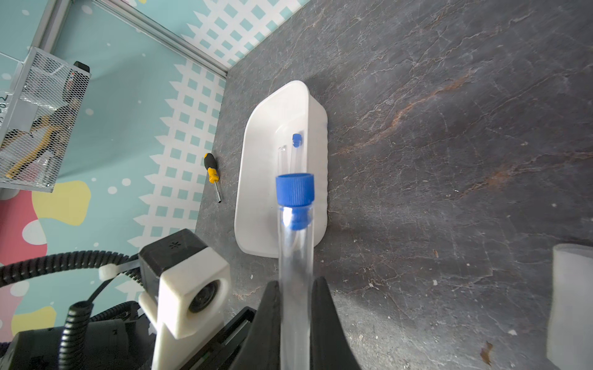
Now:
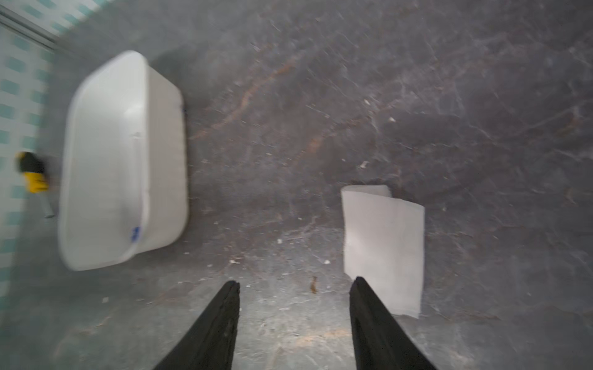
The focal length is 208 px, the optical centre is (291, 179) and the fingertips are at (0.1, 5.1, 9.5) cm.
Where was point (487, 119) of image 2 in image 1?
out of view
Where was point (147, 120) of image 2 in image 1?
[306, 143]
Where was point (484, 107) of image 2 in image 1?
out of view
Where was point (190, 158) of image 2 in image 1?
[331, 173]
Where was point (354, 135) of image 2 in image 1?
[579, 173]
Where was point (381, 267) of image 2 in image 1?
out of view
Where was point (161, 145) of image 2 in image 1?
[313, 162]
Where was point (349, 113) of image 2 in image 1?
[570, 142]
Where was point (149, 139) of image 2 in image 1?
[306, 160]
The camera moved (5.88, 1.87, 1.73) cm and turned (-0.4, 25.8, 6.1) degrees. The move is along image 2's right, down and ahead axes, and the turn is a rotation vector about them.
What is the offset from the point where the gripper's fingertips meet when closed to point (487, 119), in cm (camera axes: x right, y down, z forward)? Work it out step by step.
Same point in image 1: out of view, so can't triangulate
Depth: about 17.2 cm
Right of the camera: about 16.3 cm
Down from the camera: about -4.6 cm
Offset = (right, down, depth) - fingertips = (16.3, -4.6, 17.2) - (0.1, 5.1, 9.5) = (16.2, -9.7, 7.7) cm
If I closed now, would that point be between the fingertips? no
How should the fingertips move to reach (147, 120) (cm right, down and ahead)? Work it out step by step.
Same point in image 1: (306, 143)
Lens distortion: small
With the camera's turn undone = (306, 143) rotated by (0.4, -25.8, -6.1) degrees = (204, 142)
Disparity in x = 204 - 147 = 57 px
Pixels from centre = 204 - 291 = -87 px
Depth = (focal length * move right - pixels from centre * move ahead) / disparity = (208 * 5.88 - (-87) * 1.73) / 57 = (1223.04 - (-150.51)) / 57 = 1373.55 / 57 = 24.1 cm
Right of the camera: about -16.8 cm
Down from the camera: about -6.3 cm
Offset = (right, down, depth) - fingertips = (-16.8, -6.3, 24.1) - (0.1, 5.1, 9.5) = (-16.9, -11.4, 14.6) cm
If I closed now, would that point be between the fingertips? no
